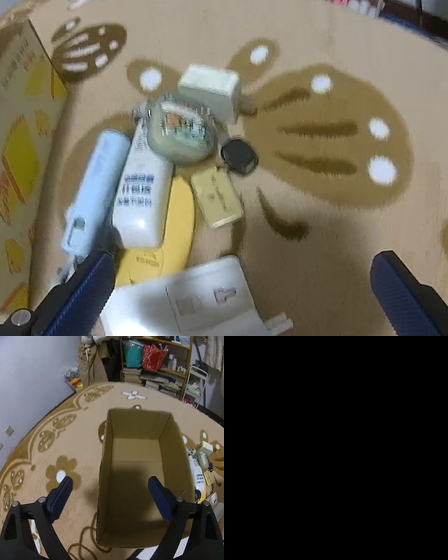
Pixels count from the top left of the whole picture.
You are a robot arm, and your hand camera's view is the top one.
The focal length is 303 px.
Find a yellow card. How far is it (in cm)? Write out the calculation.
Location: (217, 198)
Opposite edges: (197, 204), (235, 189)
Size in pixels = √((235 − 197)² + (204 − 189)²) = 41 px
Physical size ≈ 3.3 cm
Depth = focal length × physical size ÷ size in pixels = 303 × 3.3 ÷ 41 = 24.4 cm
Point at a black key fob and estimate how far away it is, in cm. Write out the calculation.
Location: (240, 156)
Opposite edges: (226, 140), (251, 173)
Size in pixels = √((251 − 226)² + (173 − 140)²) = 41 px
Physical size ≈ 3.4 cm
Depth = focal length × physical size ÷ size in pixels = 303 × 3.4 ÷ 41 = 25.1 cm
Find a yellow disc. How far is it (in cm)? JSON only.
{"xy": [170, 232], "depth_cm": 22.1}
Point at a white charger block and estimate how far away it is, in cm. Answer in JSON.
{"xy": [210, 88], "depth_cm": 24.2}
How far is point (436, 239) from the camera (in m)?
0.207
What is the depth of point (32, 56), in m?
0.217
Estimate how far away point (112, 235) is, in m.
0.207
